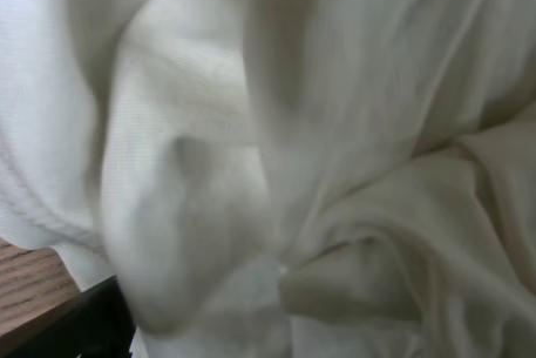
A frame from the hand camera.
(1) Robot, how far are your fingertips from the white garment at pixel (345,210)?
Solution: about 24 millimeters
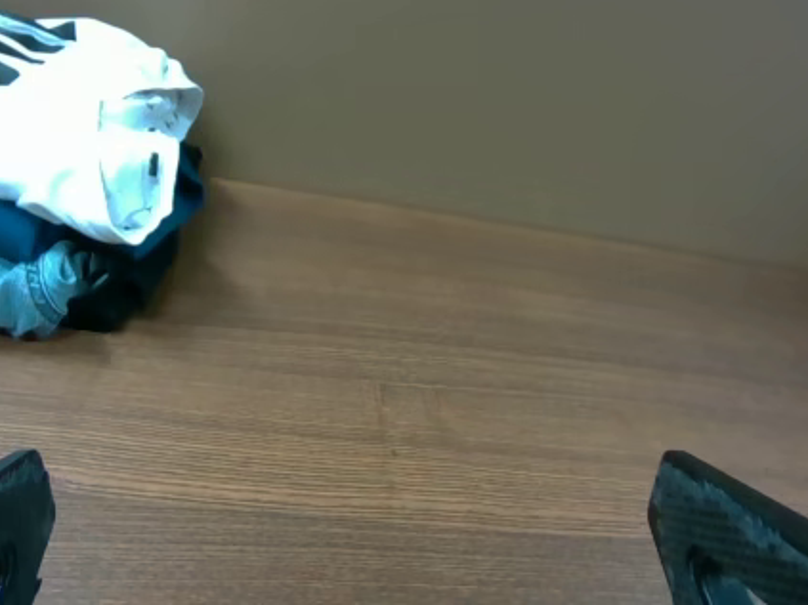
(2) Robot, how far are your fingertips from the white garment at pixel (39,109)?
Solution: about 344 millimeters
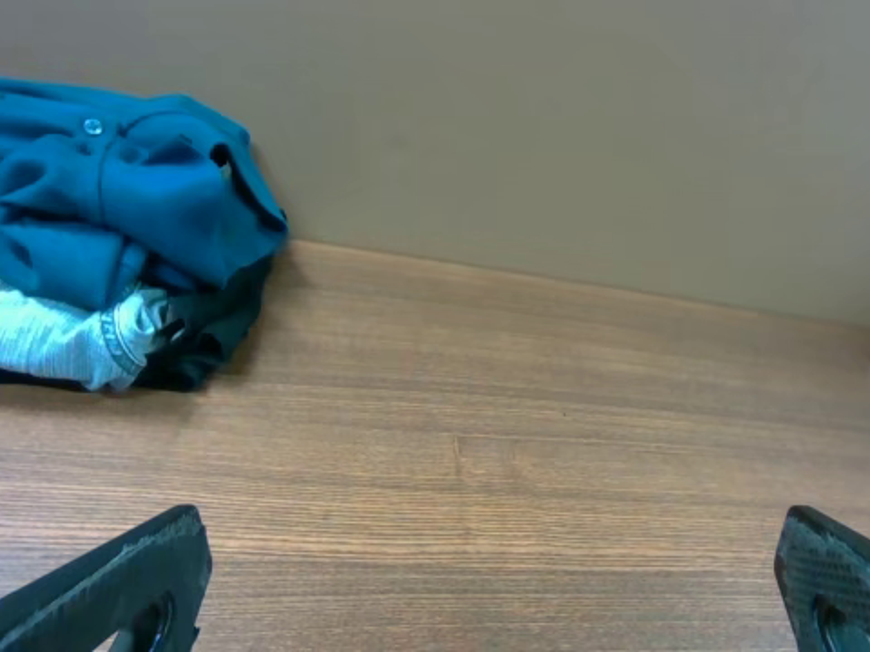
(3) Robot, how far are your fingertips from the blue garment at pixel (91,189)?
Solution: about 342 millimeters
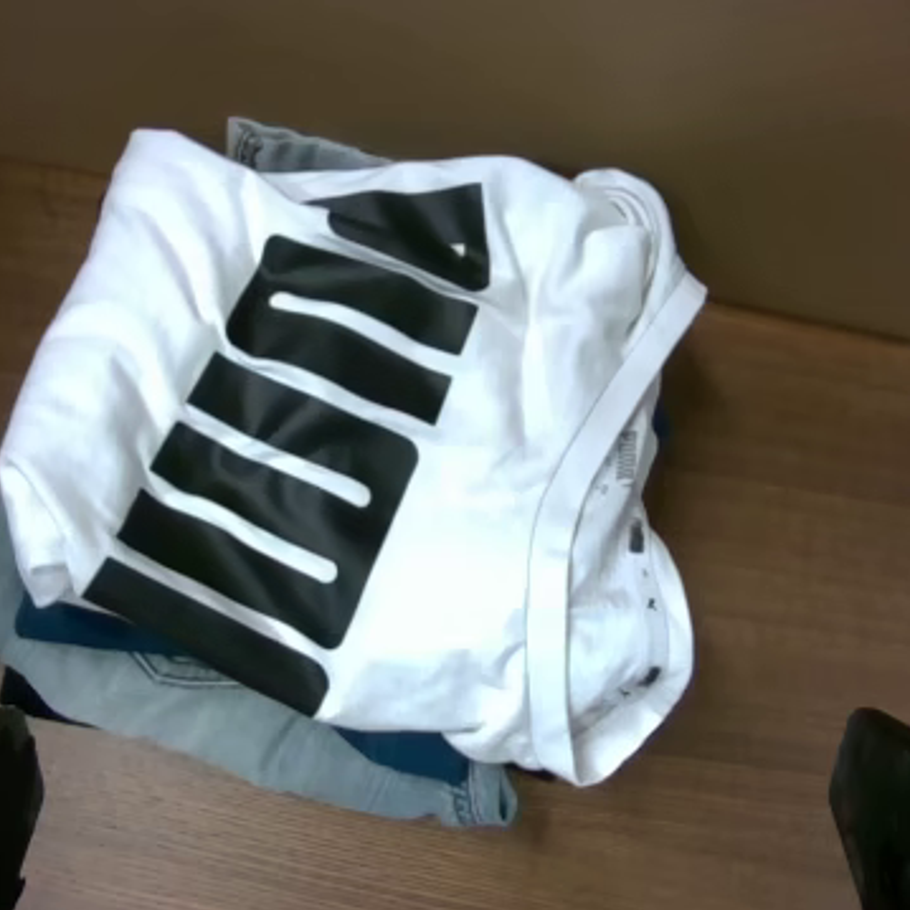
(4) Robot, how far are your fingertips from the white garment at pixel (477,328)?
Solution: about 222 millimeters
